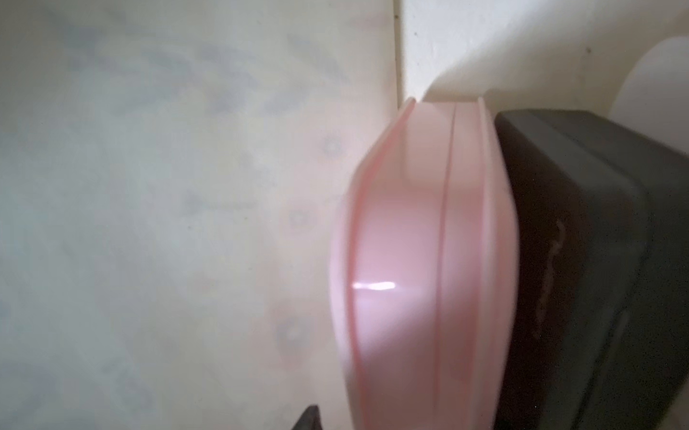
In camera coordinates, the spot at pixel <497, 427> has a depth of 8 centimeters.
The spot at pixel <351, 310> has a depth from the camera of 6 centimeters.
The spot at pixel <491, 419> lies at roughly 6 centimeters from the camera.
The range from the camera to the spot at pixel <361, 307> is 6 centimeters.
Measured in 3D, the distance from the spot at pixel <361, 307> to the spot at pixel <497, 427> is 5 centimeters.
